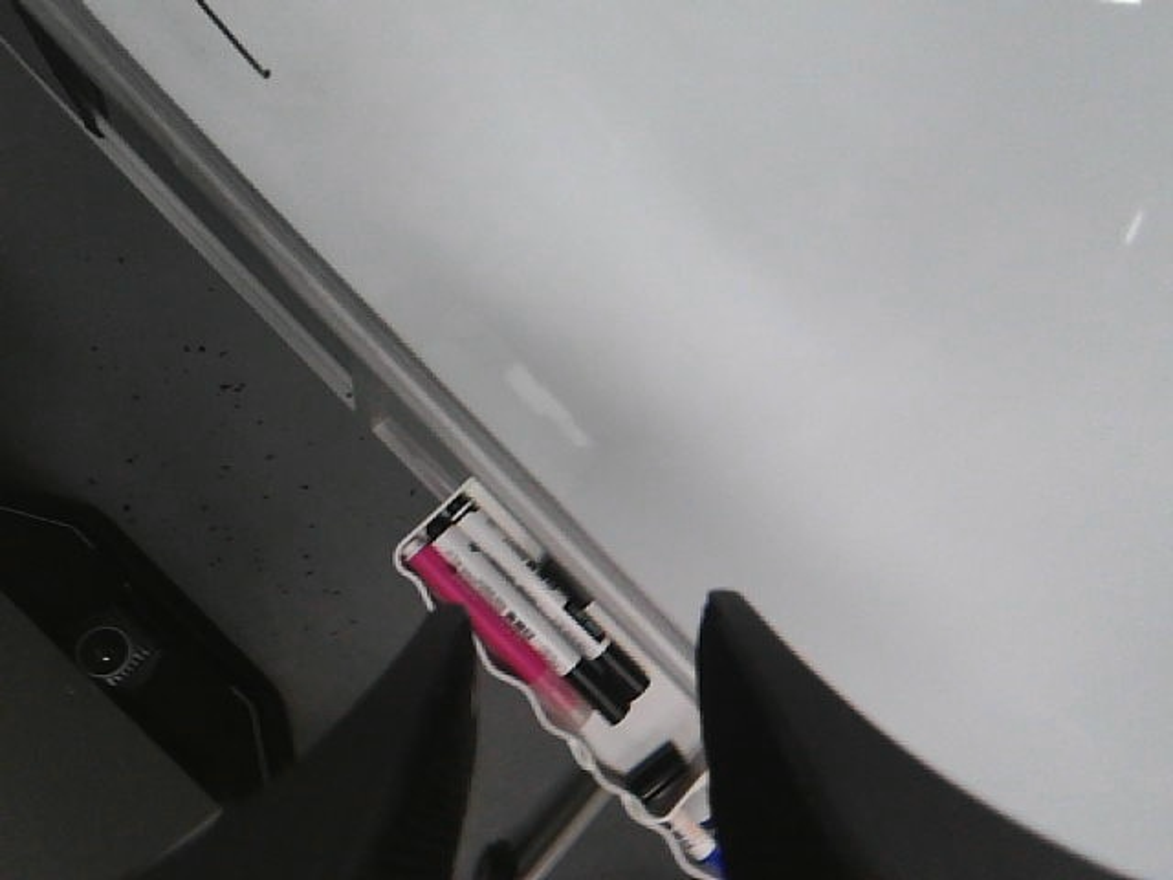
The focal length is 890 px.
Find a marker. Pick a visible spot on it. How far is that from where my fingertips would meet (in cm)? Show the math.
Where the fingertips would meet: pixel (599, 664), depth ≈ 11.7 cm
Marker: pixel (506, 646), depth ≈ 47.6 cm
Ahead = object depth - fingertip depth = 47.6 - 11.7 = 35.9 cm
Right of the fingertips ≈ -4.7 cm
Down from the fingertips ≈ 8.8 cm
Total distance = √(ahead² + right² + down²) = √(35.9² + (-4.7)² + 8.8²) = 37.3 cm
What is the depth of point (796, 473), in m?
0.276
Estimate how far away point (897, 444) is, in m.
0.254
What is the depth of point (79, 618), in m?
0.900
